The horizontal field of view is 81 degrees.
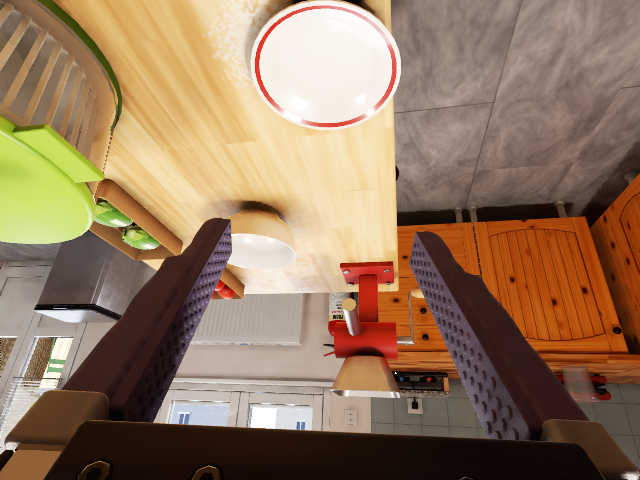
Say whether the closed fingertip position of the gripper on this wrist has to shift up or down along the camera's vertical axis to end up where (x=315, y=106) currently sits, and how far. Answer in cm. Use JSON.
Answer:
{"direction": "up", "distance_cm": 14.4}

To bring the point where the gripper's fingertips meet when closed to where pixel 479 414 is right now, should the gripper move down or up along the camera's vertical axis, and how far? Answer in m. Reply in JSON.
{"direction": "down", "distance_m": 0.044}

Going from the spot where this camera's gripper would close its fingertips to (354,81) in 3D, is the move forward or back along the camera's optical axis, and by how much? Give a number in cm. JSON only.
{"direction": "forward", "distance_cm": 20.5}

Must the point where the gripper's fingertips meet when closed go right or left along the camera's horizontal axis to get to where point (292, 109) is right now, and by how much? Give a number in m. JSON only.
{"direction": "left", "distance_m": 0.030}

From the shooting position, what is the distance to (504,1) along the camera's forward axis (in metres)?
1.176

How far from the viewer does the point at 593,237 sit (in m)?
1.999

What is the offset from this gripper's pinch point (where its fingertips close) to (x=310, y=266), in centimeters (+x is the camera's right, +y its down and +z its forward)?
(-2.2, 5.7, 64.3)

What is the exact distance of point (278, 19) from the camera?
1.005ft

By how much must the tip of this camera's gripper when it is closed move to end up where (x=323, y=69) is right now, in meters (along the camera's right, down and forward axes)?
(0.002, -0.167, 0.194)

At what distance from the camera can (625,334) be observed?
5.767ft

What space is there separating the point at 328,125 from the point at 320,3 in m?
0.132

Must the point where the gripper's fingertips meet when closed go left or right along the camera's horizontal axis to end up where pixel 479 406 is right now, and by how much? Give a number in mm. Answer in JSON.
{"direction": "right", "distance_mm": 40}

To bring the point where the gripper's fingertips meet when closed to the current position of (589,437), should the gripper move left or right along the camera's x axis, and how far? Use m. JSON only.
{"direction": "right", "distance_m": 0.051}

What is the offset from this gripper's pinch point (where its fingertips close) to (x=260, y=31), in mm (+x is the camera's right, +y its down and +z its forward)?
(-51, -177, 148)

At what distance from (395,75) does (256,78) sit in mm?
132

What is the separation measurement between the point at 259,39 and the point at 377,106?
0.433 ft

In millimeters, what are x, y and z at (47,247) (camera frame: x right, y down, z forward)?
(-2236, 62, 3062)

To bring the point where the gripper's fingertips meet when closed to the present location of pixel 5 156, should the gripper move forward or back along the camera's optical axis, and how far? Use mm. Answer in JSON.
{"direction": "forward", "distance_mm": 111}

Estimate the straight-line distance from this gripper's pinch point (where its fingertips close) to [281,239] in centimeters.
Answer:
39.6

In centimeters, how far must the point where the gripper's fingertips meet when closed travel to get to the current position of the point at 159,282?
7.5
